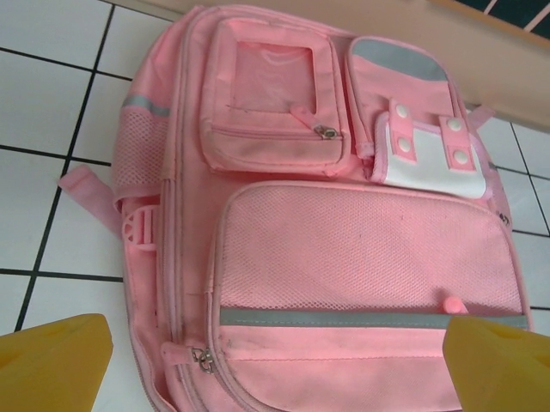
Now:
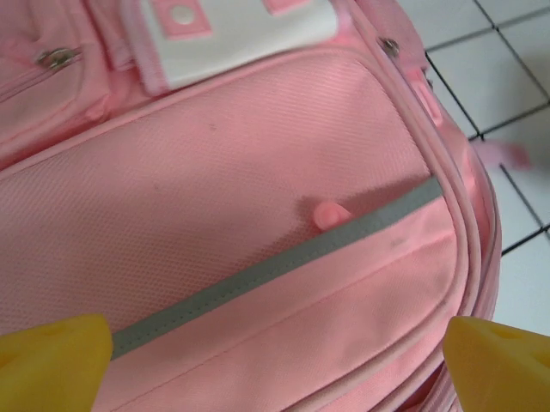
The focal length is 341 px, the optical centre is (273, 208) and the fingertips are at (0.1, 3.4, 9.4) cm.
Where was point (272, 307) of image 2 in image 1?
[403, 345]
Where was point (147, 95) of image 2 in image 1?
[367, 179]
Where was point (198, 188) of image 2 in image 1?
[381, 249]
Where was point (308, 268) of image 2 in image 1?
[432, 331]
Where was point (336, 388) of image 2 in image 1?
out of view
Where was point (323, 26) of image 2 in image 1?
[476, 190]
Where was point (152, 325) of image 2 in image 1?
[329, 318]
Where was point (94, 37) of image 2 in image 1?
[349, 131]
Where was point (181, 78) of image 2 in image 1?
[391, 180]
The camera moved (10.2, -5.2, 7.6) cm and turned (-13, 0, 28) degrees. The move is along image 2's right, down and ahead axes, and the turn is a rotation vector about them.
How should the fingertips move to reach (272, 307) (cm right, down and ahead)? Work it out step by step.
Match in image 1: (403, 345)
Lens distortion: small
Corrected for the turn = (403, 345) rotated by (13, 0, -28) degrees = (427, 192)
Disparity in x = 427 − 272 = 155 px
Pixels from centre = 427 − 273 = 154 px
Depth = (focal length × move right − pixels from centre × move ahead) / disparity = (341 × 10.2 − 154 × 7.6) / 155 = (3478.2 − 1170.4) / 155 = 2307.8 / 155 = 14.9 cm
Right of the camera = (x − centre x) × depth / focal length = (272 − 273) × 14.9 / 341 = 0.0 cm
Down from the camera = (y − centre y) × depth / focal length = (307 − 208) × 14.9 / 341 = 4.3 cm
From the fingertips = (right, down, depth) − fingertips = (0.0, 4.3, 14.9) − (0.1, 3.4, 9.4) = (-0.1, 0.9, 5.5) cm
Between the fingers? no
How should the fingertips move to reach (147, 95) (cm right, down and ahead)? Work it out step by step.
Match in image 1: (367, 179)
Lens distortion: small
Corrected for the turn = (367, 179) rotated by (13, 0, -28) degrees = (327, 57)
Disparity in x = 327 − 147 = 180 px
Pixels from centre = 327 − 273 = 54 px
Depth = (focal length × move right − pixels from centre × move ahead) / disparity = (341 × 10.2 − 54 × 7.6) / 180 = (3478.2 − 410.4) / 180 = 3067.8 / 180 = 17.0 cm
Right of the camera = (x − centre x) × depth / focal length = (147 − 273) × 17.0 / 341 = -6.3 cm
Down from the camera = (y − centre y) × depth / focal length = (95 − 208) × 17.0 / 341 = -5.6 cm
From the fingertips = (right, down, depth) − fingertips = (-6.3, -5.6, 17.0) − (0.1, 3.4, 9.4) = (-6.4, -9.0, 7.6) cm
Between the fingers? no
